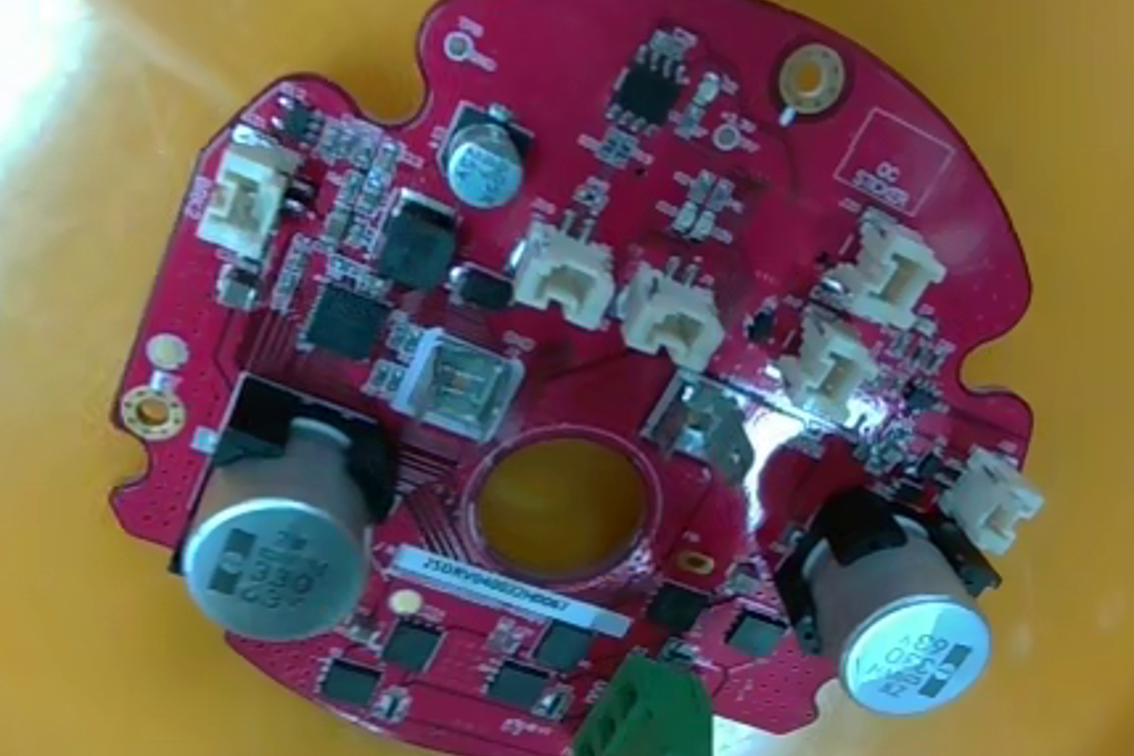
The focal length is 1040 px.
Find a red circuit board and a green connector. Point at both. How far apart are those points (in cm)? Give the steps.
Red circuit board: at (736, 194), depth ≈ 9.8 cm
Green connector: at (648, 738), depth ≈ 11.3 cm
Difference across the image ≈ 5.7 cm
Depth difference = 11.3 − 9.8 = 1.5 cm
Distance = √(difference across the image² + depth difference²) = √(5.7² + 1.5²) = 5.9 cm
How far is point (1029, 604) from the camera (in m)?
0.137
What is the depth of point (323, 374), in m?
0.101
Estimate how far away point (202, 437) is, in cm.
10.3
